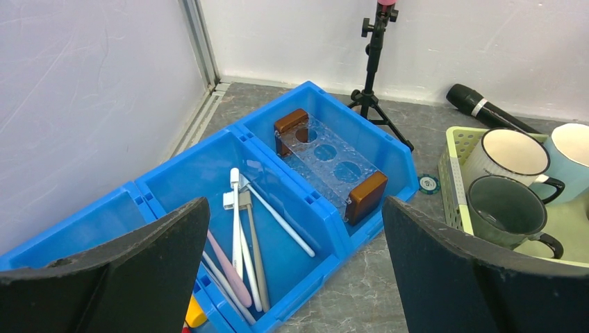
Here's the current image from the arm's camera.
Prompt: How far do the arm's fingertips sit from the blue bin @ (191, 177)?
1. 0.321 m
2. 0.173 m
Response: 1

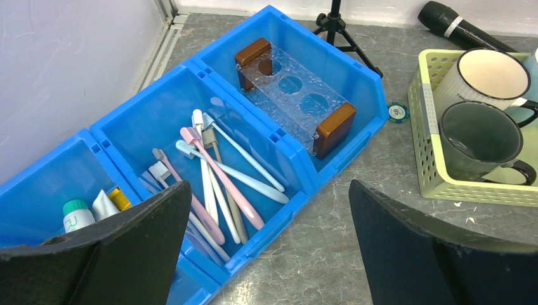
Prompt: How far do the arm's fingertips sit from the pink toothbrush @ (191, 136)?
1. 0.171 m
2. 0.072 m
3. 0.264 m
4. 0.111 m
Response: 3

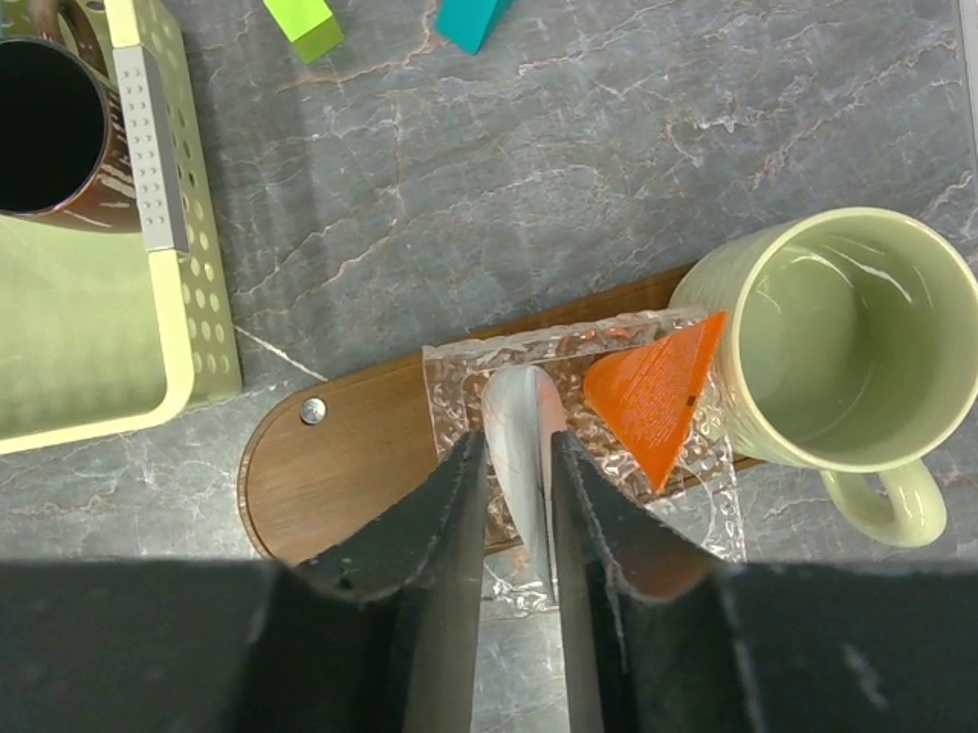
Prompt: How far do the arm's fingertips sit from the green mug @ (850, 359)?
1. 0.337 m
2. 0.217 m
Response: 2

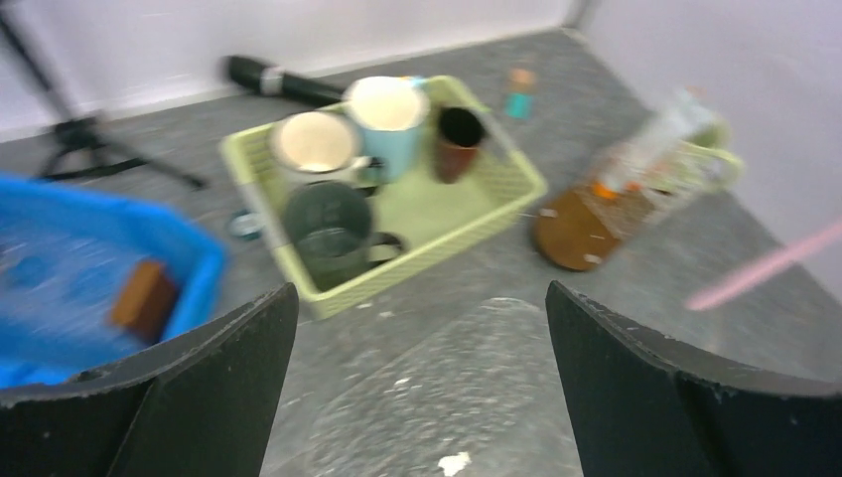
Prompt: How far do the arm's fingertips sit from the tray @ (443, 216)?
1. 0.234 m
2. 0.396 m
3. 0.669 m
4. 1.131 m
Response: 2

